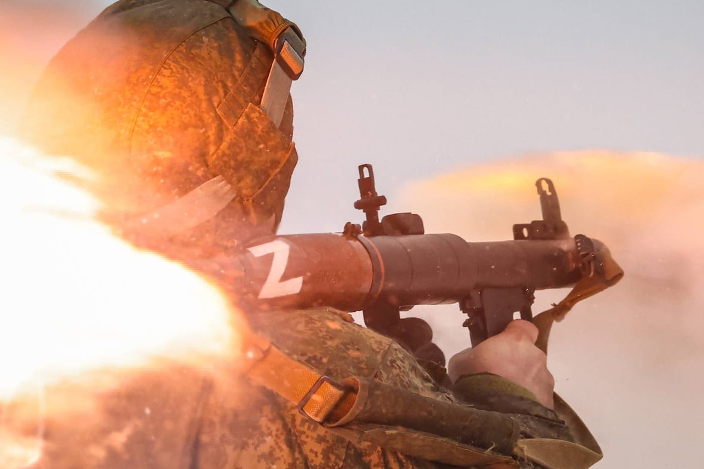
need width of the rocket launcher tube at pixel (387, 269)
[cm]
About 7.5 cm.
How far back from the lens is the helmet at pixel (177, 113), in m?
About 1.469 m.
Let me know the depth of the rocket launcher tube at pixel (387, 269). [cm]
About 172.7 cm.
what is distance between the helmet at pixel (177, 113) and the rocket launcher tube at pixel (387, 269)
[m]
About 0.362 m.
